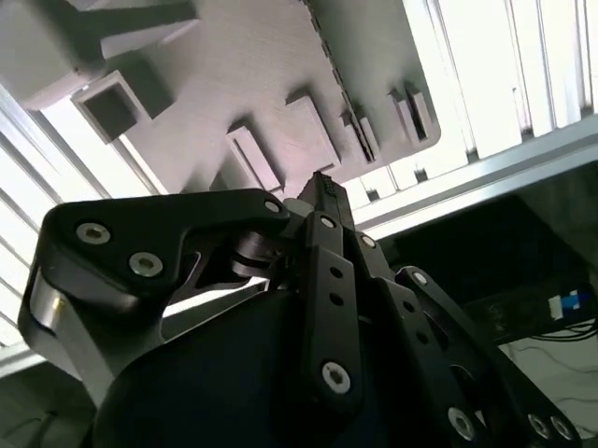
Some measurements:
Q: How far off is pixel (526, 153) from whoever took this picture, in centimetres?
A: Close to 27.3 centimetres.
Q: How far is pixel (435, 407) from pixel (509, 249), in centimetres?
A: The distance is about 111.6 centimetres.
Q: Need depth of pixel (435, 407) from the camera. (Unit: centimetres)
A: It's roughly 6.6 centimetres from the lens.
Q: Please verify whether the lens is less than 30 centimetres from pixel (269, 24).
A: yes
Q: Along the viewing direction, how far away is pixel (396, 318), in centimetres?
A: It's about 8.6 centimetres away.
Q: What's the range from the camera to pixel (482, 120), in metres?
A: It's 0.261 metres away.
